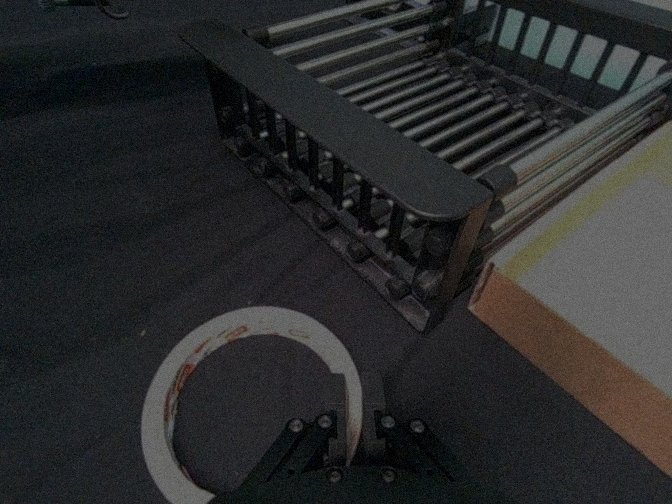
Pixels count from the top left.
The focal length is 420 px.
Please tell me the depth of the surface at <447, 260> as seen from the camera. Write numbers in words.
six inches

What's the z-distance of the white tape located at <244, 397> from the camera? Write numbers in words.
seven inches

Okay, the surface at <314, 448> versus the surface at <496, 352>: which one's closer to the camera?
the surface at <314, 448>

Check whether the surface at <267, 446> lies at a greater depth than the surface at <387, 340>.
nope

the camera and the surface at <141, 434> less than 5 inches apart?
nope

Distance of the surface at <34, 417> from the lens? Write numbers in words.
seven inches

